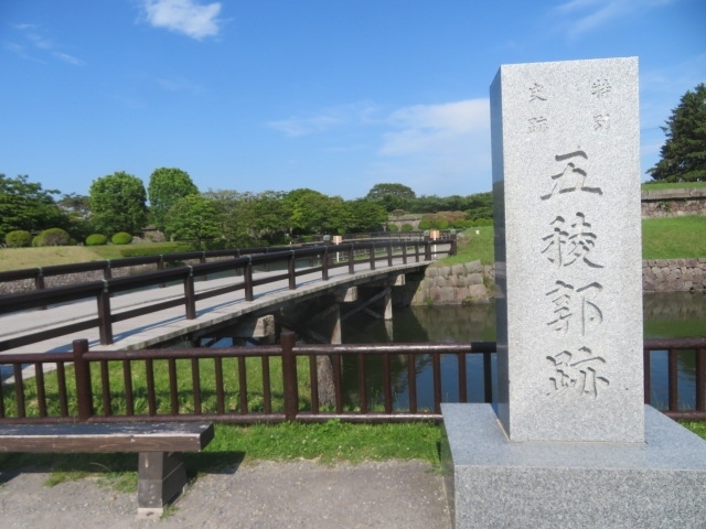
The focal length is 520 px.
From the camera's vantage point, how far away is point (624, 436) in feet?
9.78

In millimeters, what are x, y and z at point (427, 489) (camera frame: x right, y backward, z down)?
(479, -3354, 1452)

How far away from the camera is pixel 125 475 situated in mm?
3713

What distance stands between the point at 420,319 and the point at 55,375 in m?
14.9

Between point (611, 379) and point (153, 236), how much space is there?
2112 inches

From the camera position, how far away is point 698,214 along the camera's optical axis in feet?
98.5

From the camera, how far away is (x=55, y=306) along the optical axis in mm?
10961

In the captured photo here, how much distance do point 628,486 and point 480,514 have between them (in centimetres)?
76

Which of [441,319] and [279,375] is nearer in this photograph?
[279,375]

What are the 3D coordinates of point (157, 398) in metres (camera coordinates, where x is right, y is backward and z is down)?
(-2.25, -6.00, 1.54)

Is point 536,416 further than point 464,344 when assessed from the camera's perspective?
No

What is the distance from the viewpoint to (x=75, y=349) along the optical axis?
14.8 ft

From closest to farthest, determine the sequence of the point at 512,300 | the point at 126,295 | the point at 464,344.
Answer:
the point at 512,300 < the point at 464,344 < the point at 126,295

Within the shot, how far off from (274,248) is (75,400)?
14432mm

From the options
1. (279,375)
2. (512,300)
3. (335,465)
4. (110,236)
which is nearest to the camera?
(512,300)

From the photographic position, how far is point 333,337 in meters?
14.7

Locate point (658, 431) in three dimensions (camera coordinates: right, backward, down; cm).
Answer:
(184, -314, 101)

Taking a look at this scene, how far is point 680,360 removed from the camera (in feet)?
37.0

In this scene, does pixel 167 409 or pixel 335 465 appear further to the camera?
pixel 167 409

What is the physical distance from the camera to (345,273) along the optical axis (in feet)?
51.8

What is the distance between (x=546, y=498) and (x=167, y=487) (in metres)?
2.24

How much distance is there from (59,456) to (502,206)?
3821 mm

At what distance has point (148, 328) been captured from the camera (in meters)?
7.72
